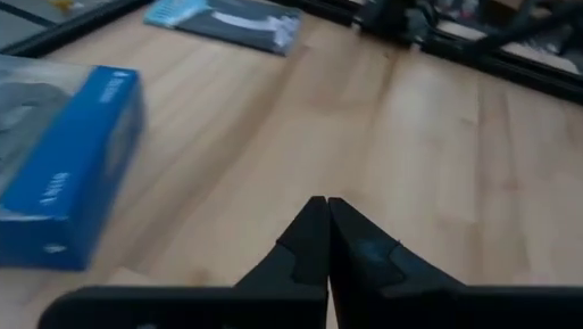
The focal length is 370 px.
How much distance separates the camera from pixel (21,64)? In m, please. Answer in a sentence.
The range from the camera to pixel (21,64) is 0.307 m.

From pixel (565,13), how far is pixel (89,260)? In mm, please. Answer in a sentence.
Pixel (565,13) and pixel (89,260) are 684 mm apart.

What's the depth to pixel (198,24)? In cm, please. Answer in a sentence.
Pixel (198,24) is at a depth of 53.4 cm.

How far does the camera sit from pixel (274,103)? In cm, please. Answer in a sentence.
From the viewpoint of this photo, pixel (274,103) is 44.5 cm away.

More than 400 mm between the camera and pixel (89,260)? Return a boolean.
False

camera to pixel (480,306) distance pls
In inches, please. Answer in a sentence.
Pixel (480,306) is at a depth of 1.4 in.

